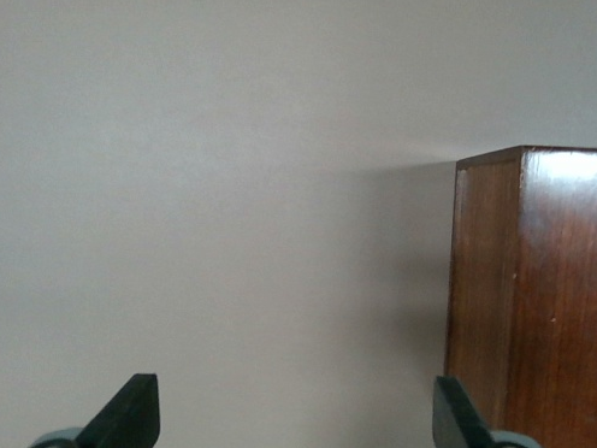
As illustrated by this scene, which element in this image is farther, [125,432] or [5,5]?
[5,5]

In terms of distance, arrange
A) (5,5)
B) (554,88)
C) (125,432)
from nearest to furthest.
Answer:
(125,432) < (554,88) < (5,5)

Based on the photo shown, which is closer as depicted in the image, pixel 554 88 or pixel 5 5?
pixel 554 88

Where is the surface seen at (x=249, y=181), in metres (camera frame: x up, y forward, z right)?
(0.057, 0.622, -0.064)

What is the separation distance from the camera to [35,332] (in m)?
0.657

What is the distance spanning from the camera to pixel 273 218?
2.043 ft

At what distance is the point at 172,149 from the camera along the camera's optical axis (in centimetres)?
62.7

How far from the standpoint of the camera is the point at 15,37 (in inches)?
24.91

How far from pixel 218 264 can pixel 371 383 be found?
0.859 ft

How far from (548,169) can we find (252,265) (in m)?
0.380

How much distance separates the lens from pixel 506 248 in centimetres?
42.1

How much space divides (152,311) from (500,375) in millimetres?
445

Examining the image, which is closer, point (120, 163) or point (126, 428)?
point (126, 428)

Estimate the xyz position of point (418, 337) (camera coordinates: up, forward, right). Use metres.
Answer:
(-0.153, 0.619, 0.161)

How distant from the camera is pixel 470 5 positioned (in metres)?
0.587

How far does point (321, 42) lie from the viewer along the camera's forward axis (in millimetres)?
603

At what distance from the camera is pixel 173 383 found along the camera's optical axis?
64.7 cm

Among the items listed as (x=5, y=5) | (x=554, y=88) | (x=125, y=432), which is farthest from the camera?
(x=5, y=5)

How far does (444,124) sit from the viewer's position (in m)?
0.599

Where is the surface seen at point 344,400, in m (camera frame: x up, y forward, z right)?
(-0.240, 0.631, 0.064)

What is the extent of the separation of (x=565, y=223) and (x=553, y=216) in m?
0.012

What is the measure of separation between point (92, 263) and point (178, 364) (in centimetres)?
18.0

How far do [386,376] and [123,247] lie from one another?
0.396 metres
